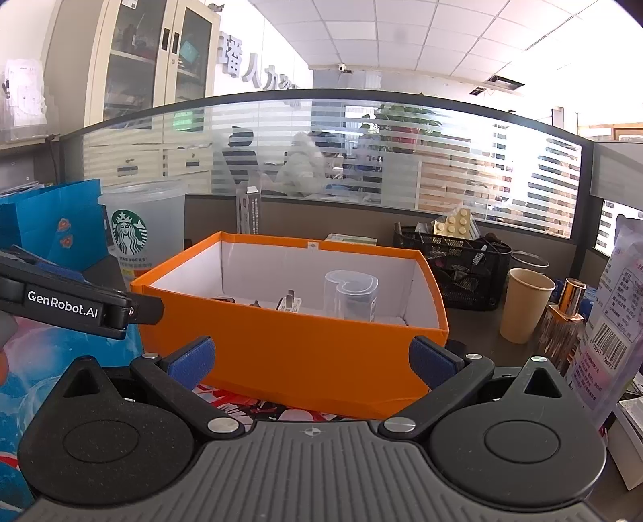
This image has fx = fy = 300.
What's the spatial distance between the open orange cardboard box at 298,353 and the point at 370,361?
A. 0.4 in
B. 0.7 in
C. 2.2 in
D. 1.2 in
C
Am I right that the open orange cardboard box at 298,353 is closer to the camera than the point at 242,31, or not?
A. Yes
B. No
A
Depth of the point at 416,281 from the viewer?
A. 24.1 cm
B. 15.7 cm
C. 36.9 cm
C
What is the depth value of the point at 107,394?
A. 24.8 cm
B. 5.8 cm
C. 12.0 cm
B
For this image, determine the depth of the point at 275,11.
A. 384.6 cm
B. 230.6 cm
B
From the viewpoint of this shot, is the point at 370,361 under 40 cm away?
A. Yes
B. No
A
